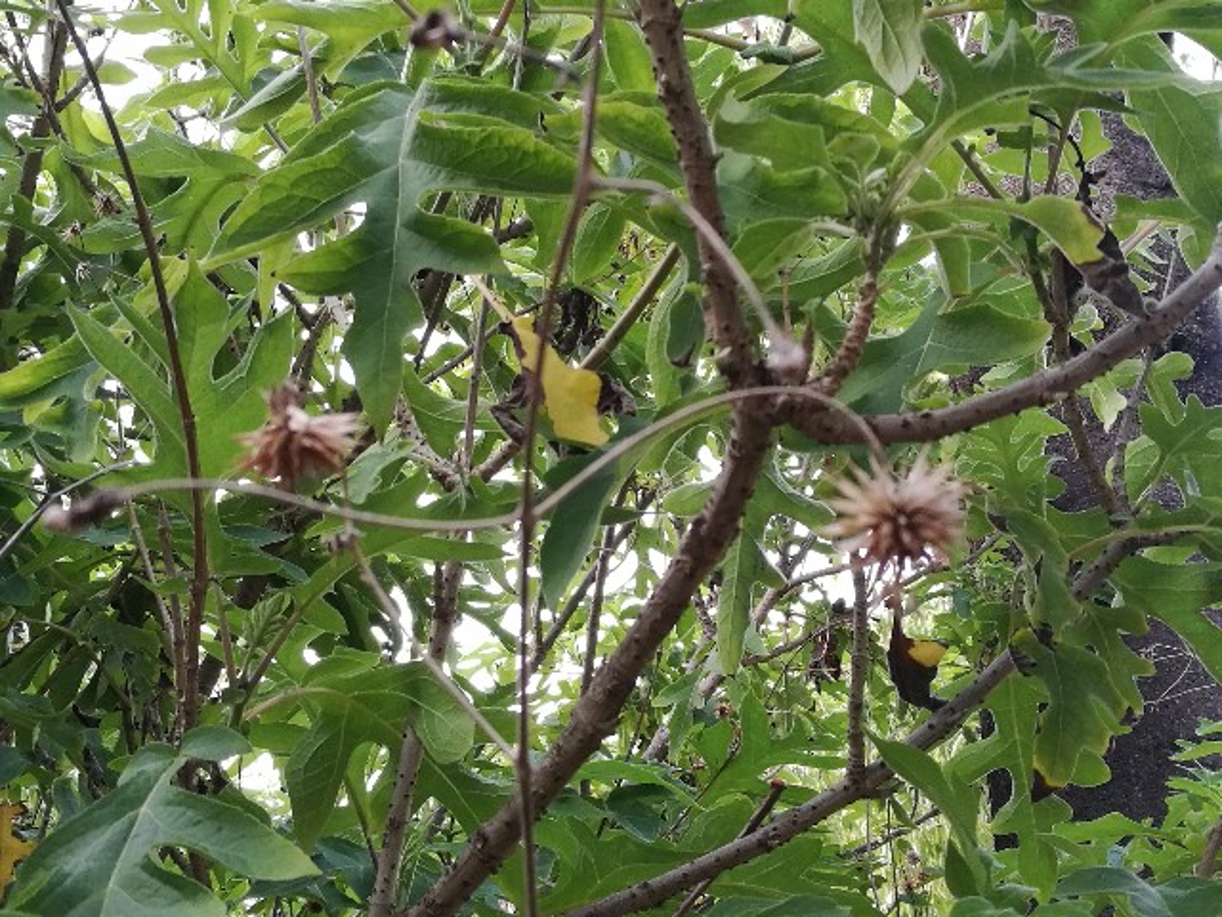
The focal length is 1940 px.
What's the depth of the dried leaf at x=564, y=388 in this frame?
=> 53.2 cm
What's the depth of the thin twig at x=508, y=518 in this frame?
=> 41.5 cm
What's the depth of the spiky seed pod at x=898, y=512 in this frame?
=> 39.9 cm
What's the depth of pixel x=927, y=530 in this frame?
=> 39.8 cm
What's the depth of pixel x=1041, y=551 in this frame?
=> 62.8 cm
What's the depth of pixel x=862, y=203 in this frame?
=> 52.0 cm
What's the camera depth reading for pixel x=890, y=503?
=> 39.8 cm
